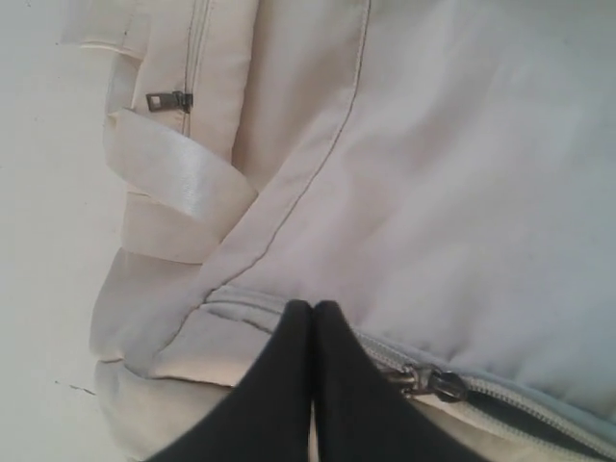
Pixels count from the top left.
The z-distance from the camera to point (x=91, y=414) is 38 centimeters.
Of the pair point (x=239, y=435) and point (x=189, y=192), the one farther out is point (x=189, y=192).
The Euclidean distance from point (x=239, y=435) to point (x=448, y=193) measures 19 centimeters.
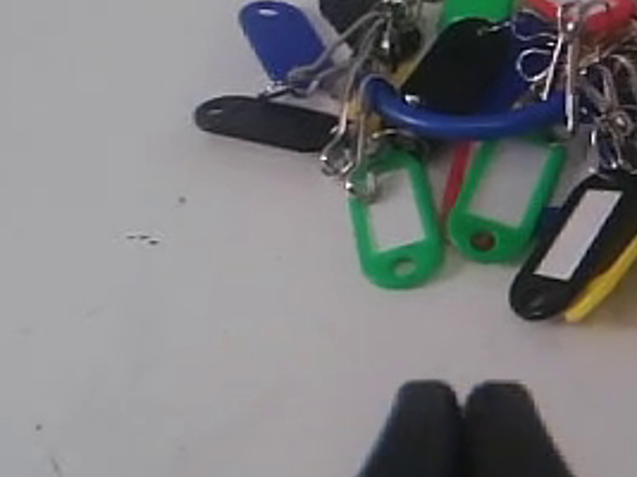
The z-distance from the camera to point (x=633, y=215) is 28 centimeters.
Of the pair point (x=304, y=373) and point (x=275, y=165), the one farther out is point (x=275, y=165).
The Euclidean distance from point (x=633, y=215) to point (x=509, y=41) measures 7 centimeters.
